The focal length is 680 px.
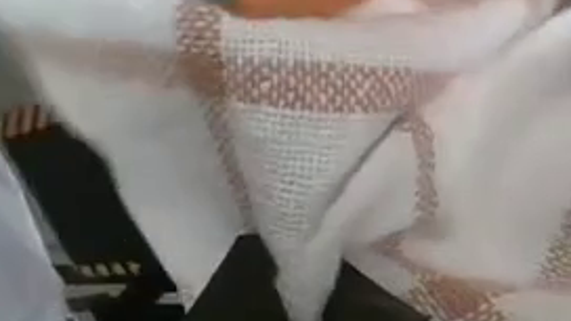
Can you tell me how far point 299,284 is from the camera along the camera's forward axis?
0.295ft

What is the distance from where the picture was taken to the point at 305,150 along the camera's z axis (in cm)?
9.7

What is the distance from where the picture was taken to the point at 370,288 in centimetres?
8.8

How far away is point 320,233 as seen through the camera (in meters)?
0.098
